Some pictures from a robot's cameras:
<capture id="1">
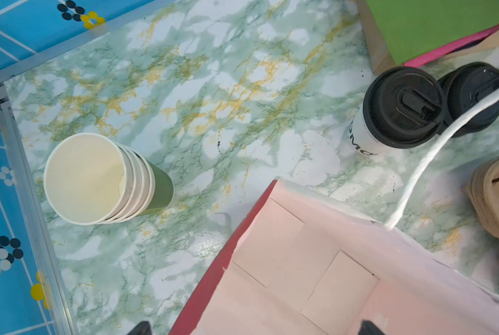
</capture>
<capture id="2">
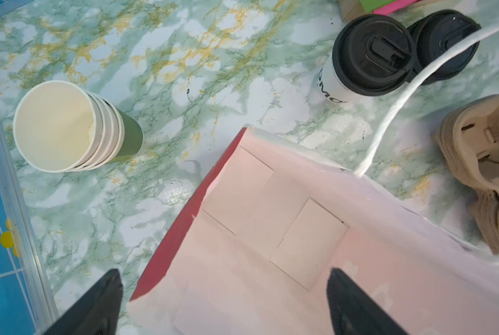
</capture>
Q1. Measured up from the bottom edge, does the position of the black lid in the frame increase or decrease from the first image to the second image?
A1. increase

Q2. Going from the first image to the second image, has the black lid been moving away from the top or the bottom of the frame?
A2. the bottom

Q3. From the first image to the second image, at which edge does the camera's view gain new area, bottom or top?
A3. bottom

